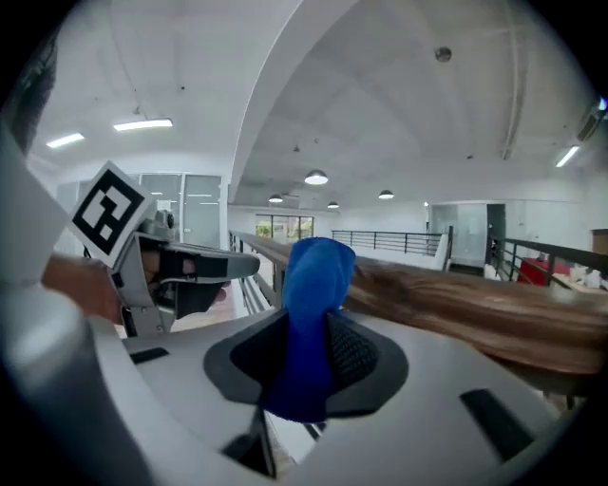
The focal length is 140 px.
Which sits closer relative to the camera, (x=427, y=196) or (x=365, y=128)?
(x=365, y=128)

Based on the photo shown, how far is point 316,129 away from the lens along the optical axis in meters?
3.10

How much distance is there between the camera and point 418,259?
4715 millimetres

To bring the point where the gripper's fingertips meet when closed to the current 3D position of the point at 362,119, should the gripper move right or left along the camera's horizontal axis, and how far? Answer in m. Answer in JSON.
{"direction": "right", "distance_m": 1.313}

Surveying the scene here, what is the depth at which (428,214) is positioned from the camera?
529.2cm

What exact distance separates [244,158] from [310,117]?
197.3 cm

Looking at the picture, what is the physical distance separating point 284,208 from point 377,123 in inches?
214.16

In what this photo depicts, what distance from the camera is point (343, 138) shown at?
3390 mm

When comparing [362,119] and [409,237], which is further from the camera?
[409,237]

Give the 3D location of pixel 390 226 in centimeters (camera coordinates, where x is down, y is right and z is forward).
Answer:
(-52.1, 387.8, 600.6)

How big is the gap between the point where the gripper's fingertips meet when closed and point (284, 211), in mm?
7373

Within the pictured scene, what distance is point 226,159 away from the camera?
309.5 centimetres

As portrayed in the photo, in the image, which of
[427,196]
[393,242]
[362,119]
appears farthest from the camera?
[393,242]

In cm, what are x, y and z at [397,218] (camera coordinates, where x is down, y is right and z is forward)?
(-84.3, 404.9, 571.1)

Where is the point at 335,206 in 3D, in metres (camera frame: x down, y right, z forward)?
(-1.556, 1.460, 6.927)

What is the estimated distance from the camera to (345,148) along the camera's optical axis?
12.685 ft

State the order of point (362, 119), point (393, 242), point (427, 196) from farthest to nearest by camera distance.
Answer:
point (393, 242), point (427, 196), point (362, 119)

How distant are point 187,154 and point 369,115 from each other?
441.8 centimetres

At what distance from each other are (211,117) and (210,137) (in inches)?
25.87

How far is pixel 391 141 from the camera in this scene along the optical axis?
3290mm

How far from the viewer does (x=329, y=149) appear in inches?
157.51

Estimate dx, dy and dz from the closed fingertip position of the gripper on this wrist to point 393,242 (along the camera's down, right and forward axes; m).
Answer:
(0.159, 3.851, 5.625)

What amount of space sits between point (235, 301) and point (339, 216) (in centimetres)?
779.7

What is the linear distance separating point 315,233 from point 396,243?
451.9 cm

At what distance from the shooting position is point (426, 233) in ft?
15.62
